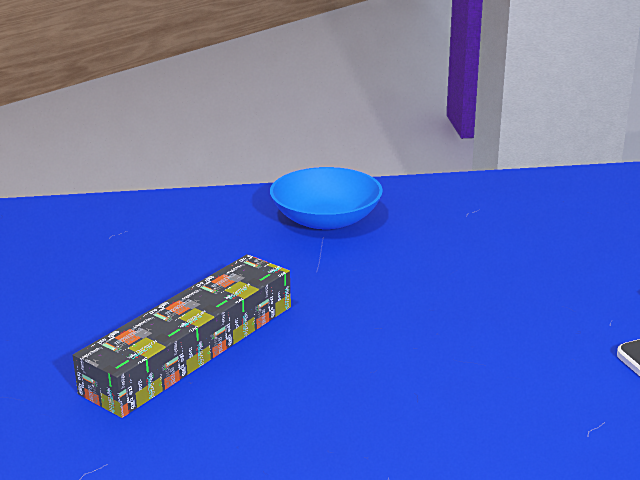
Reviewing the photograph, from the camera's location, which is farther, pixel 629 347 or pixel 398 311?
pixel 398 311

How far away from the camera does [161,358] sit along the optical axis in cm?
75.1

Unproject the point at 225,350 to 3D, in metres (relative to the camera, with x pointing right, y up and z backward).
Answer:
(-0.073, -0.085, -0.810)

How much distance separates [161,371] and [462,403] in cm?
21.6

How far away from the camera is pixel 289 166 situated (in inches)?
124.76

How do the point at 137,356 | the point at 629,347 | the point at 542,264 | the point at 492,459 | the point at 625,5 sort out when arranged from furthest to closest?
the point at 625,5 > the point at 542,264 > the point at 629,347 > the point at 137,356 > the point at 492,459

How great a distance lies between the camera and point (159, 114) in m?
3.565

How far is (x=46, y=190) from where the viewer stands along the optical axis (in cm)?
303.1

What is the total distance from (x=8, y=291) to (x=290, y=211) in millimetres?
257

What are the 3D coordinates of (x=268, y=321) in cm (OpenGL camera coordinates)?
(-4.1, -6.5, -84.5)

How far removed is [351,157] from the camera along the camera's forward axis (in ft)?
10.583

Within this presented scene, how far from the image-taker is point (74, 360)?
74.5 cm

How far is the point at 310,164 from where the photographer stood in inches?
125.23

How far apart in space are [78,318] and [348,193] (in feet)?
1.009

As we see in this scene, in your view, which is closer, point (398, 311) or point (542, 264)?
point (398, 311)

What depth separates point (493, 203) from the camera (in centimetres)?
103.7

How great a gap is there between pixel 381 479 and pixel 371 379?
0.363 feet
